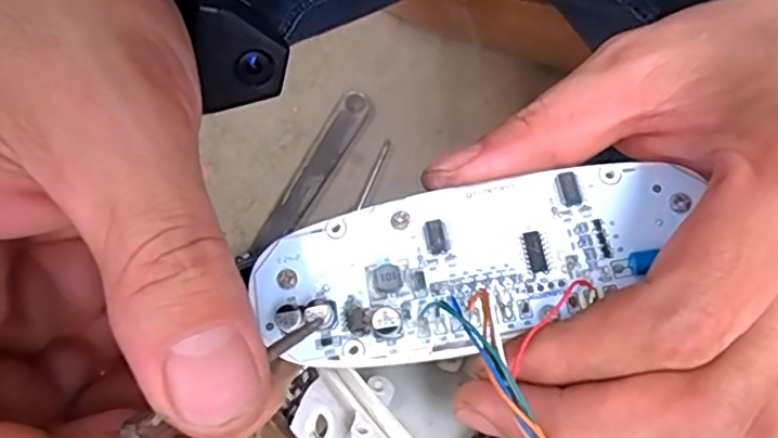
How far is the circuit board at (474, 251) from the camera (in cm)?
15.6
